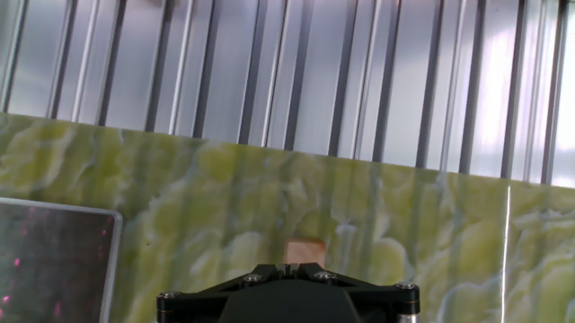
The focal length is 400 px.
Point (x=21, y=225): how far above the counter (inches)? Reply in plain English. It's 0.6 inches up.
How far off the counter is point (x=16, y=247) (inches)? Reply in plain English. It's 0.6 inches up.
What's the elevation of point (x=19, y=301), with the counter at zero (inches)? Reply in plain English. It's 0.6 inches up.
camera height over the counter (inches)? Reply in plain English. It's 13.9 inches up.
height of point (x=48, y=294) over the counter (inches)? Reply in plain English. Its height is 0.6 inches.
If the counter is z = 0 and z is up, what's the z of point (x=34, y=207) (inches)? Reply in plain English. It's 0.6 inches up.
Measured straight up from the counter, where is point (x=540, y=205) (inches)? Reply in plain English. It's 0.0 inches up.
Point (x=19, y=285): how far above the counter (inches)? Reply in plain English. Its height is 0.6 inches.
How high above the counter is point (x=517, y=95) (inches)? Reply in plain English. Its height is 0.0 inches.
